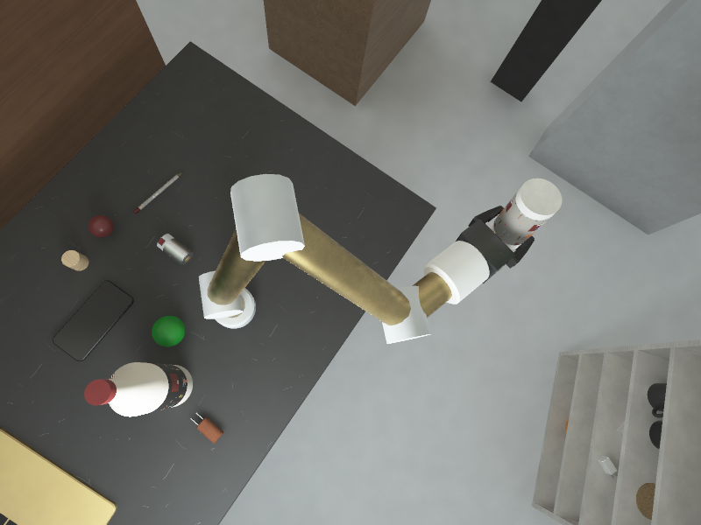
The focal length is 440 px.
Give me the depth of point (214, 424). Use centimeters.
79.7
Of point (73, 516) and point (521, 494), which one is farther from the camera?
point (521, 494)
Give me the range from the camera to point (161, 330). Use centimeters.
78.7
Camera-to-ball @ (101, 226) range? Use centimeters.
83.8
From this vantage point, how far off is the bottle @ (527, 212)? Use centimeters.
59.2
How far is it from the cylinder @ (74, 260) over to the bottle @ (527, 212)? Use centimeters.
78.6
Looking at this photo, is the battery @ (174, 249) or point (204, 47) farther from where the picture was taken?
point (204, 47)
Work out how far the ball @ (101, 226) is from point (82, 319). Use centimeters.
17.9
